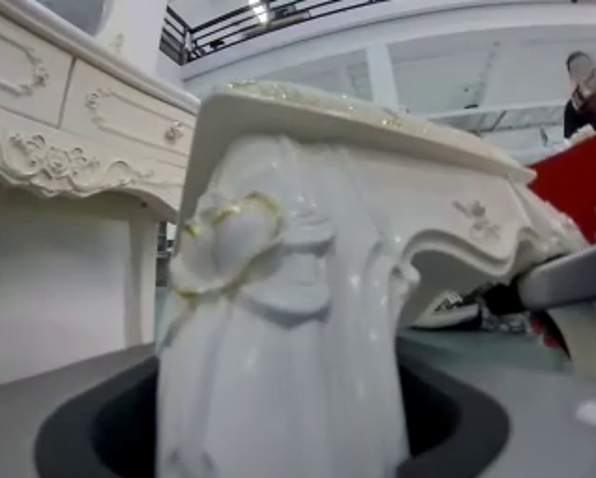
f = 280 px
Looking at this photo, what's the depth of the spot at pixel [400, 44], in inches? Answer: Depth: 92.2 in.
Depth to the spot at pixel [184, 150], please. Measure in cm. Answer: Roughly 49.5 cm from the viewpoint.
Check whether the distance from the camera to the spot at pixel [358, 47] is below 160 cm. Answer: nope
